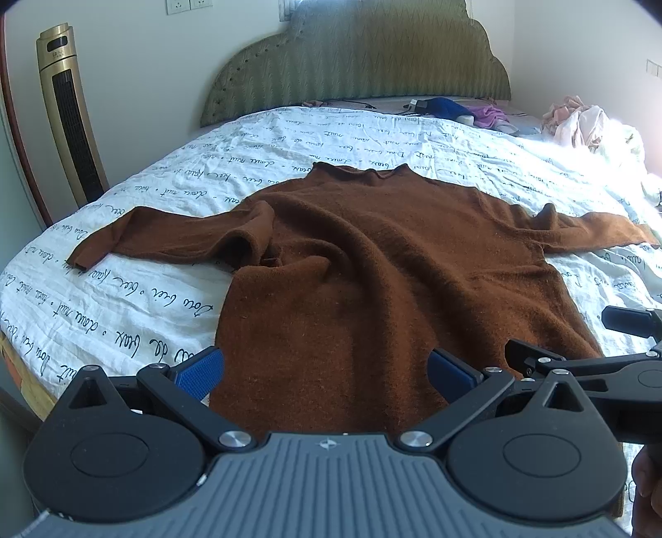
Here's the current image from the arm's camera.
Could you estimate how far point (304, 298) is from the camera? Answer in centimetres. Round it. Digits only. 28
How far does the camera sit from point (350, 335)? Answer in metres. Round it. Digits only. 0.25
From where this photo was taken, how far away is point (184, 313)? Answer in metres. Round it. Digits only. 0.27
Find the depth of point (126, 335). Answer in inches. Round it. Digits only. 10
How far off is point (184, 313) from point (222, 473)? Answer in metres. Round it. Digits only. 0.25
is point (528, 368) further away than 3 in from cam Yes.
